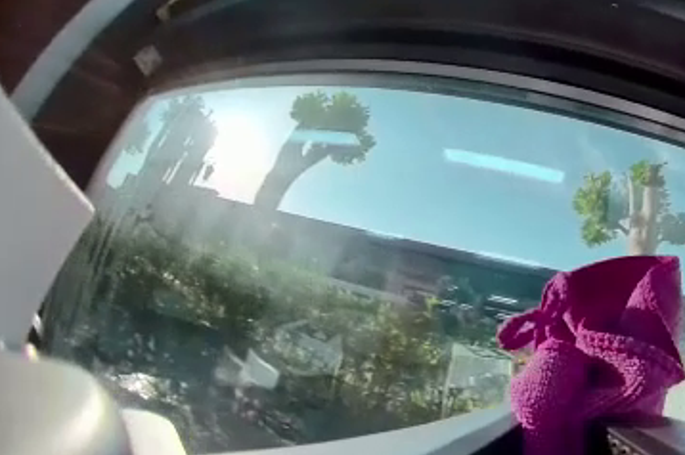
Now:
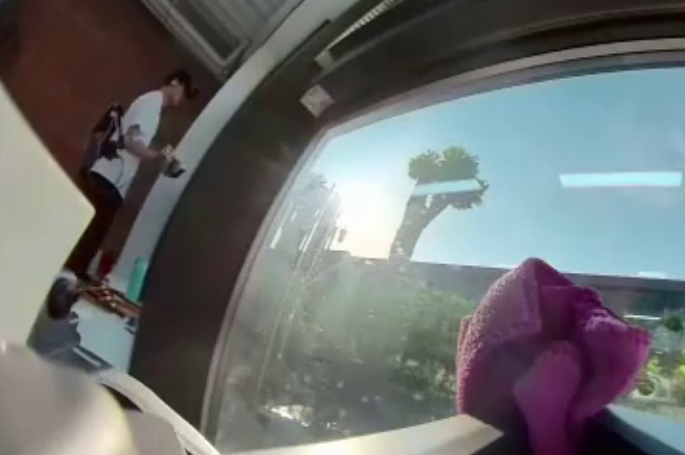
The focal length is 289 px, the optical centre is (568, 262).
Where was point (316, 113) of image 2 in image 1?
[146, 73]
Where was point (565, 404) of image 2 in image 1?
moved
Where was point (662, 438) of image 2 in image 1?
on the gripper
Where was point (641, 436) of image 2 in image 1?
on the gripper
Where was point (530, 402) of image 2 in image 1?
moved
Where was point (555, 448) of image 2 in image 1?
on the gripper
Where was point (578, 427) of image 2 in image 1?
on the gripper
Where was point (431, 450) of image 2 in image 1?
on the gripper
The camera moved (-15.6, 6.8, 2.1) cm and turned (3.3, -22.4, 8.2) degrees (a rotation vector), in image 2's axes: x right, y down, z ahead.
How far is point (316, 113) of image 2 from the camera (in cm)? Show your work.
In image 1: (146, 73)
Lens distortion: too large to triangulate
Depth ≈ 36.6 cm
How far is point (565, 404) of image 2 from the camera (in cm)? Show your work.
In image 1: it moved, so can't triangulate
Depth ≈ 9.0 cm
